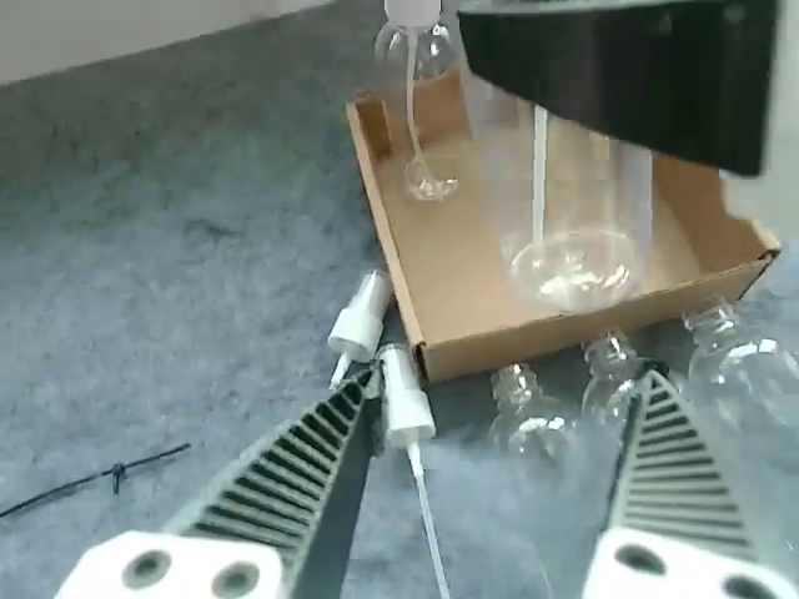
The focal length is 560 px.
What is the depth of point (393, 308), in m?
0.285
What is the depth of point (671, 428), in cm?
9.7
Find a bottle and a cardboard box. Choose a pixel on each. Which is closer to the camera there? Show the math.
Bottle: at (531, 431), depth ≈ 22.2 cm
Cardboard box: at (467, 321), depth ≈ 27.4 cm
Compare the depths: 22.2 < 27.4
Closer to the camera: bottle
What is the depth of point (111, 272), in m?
0.324
